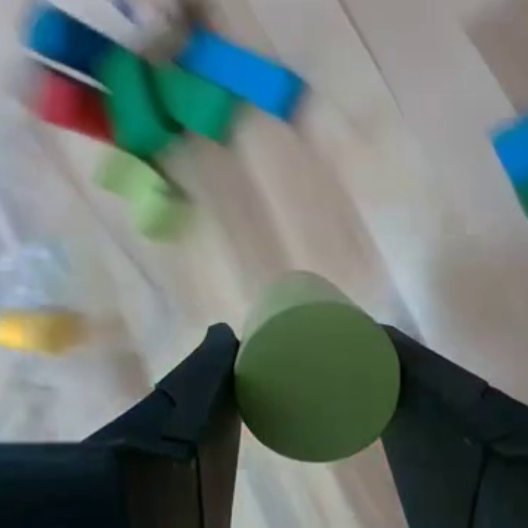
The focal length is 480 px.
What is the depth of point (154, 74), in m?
0.30
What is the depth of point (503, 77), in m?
0.22
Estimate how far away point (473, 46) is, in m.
0.23
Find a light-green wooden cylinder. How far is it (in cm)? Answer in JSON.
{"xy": [317, 365], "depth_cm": 8.3}
